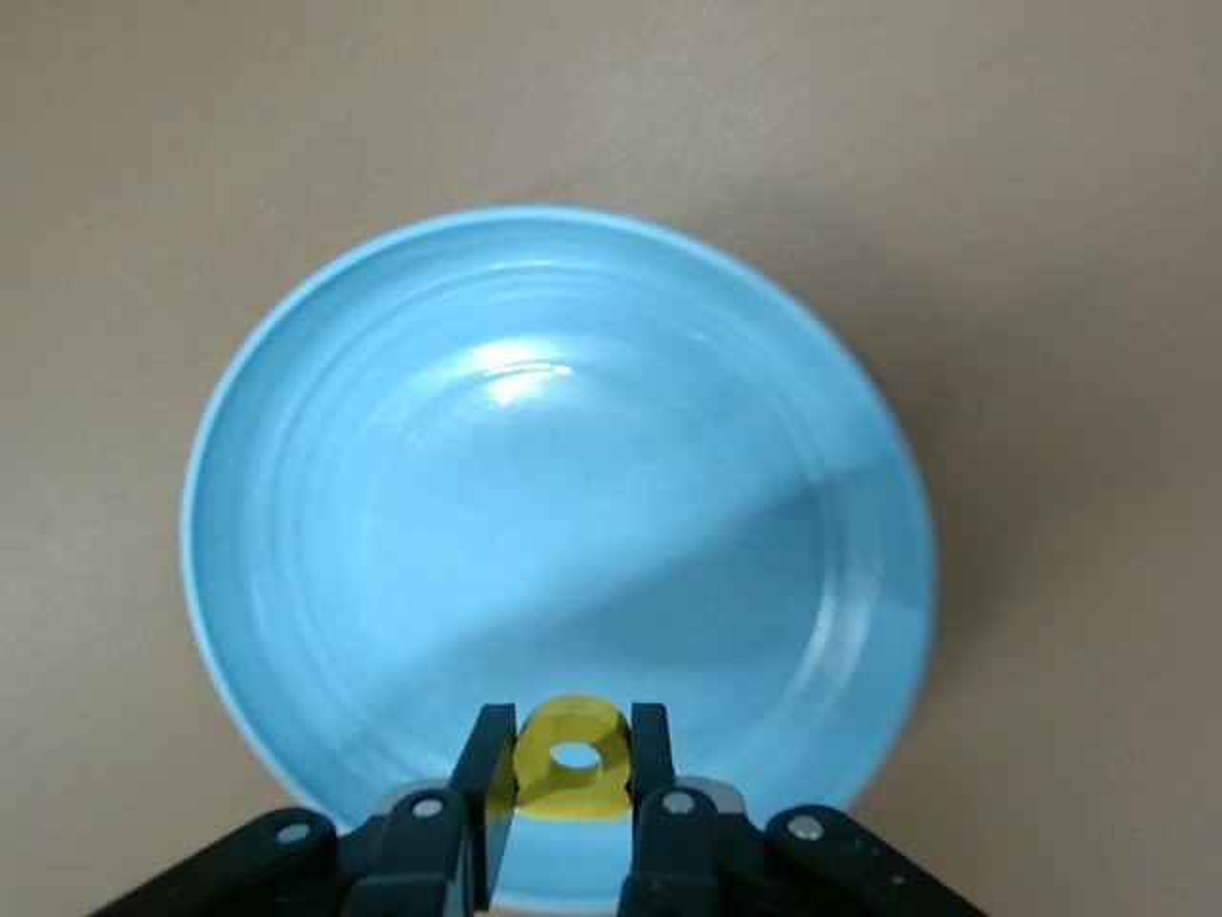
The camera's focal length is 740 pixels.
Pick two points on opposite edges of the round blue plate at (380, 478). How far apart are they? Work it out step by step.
Physical size ≈ 19.0 cm
Edge pixels: (183, 520), (924, 510)
Size in pixels = √((924 - 183)² + (520 - 510)²) = 741 px
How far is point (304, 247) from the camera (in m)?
0.20
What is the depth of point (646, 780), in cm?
12.8
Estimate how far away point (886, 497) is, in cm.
18.1
